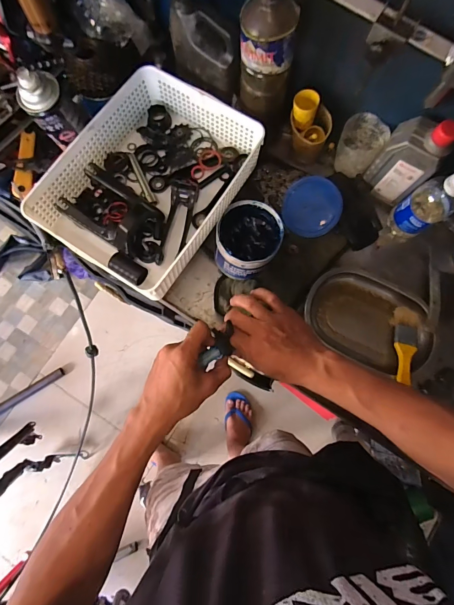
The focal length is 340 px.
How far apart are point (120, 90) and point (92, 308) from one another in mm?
990

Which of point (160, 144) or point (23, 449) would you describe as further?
point (23, 449)

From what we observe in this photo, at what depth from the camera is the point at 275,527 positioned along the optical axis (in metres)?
0.333

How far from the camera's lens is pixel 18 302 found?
143.5 centimetres

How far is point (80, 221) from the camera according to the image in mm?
551

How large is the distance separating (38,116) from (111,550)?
22.64 inches

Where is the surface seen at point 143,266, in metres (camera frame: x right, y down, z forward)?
(-0.137, -0.059, 0.551)

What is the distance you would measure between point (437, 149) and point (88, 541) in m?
0.641

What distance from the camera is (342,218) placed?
23.31 inches

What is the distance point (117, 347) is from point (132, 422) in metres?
1.072

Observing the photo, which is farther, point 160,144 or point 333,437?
point 333,437

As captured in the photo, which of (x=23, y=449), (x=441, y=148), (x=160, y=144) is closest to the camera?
(x=441, y=148)

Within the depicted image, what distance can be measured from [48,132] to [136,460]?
0.492 metres

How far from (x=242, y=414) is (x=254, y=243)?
0.934 meters

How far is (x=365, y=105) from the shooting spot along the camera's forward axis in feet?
1.779

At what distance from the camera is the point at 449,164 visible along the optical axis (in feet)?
1.714

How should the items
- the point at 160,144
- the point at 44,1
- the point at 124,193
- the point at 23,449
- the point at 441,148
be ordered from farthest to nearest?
the point at 23,449 > the point at 160,144 > the point at 124,193 > the point at 441,148 > the point at 44,1

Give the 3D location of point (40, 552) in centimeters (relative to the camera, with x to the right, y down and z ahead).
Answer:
(-19.1, 25.5, 34.4)

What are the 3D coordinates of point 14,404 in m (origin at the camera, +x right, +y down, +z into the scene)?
(-0.850, 0.407, 1.347)

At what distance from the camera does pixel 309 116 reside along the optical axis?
0.547 metres

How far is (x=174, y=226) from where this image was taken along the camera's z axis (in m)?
0.572

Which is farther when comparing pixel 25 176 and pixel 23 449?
pixel 23 449

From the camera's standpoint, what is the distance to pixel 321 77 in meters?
0.524
